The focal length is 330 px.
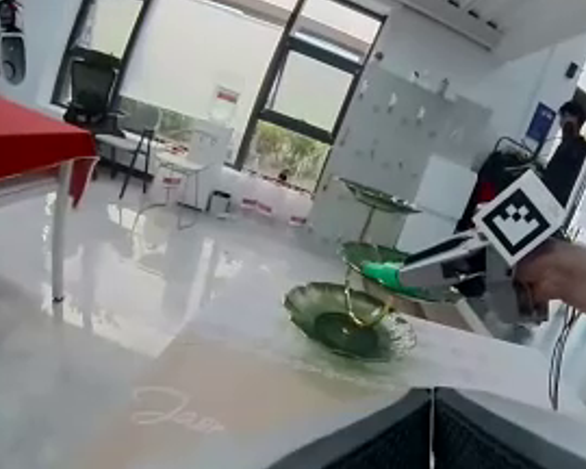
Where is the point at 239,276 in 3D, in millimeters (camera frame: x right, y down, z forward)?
(-114, 89, 741)

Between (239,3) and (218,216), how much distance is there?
2347 mm

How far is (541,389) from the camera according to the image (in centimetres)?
51.9

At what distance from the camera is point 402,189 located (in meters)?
2.99

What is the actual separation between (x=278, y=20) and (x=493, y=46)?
2.39 meters

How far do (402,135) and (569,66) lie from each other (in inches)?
96.19

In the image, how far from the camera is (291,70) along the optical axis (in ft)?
11.65

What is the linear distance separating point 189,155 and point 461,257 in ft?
10.59

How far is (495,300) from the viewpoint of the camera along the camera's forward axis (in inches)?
12.07

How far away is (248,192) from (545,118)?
347.1 centimetres

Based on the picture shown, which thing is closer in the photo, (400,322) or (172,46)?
(400,322)

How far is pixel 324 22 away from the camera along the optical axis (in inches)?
132.43

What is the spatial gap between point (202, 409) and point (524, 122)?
398.1 cm

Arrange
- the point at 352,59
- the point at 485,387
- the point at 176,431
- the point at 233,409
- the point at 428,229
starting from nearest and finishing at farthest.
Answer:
the point at 176,431
the point at 233,409
the point at 485,387
the point at 428,229
the point at 352,59

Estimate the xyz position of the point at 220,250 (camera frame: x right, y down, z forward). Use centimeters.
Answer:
(-57.8, 12.7, 277.6)

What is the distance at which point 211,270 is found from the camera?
245.4 centimetres

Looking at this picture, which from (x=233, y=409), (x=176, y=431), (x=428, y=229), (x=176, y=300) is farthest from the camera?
(x=428, y=229)

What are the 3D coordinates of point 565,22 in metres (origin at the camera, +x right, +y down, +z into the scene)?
(1.970, -1.765, 1.693)

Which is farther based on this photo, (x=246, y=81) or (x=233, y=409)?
(x=246, y=81)

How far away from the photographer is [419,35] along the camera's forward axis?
293.9 cm

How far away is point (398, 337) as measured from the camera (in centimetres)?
57.8

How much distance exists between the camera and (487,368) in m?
0.58
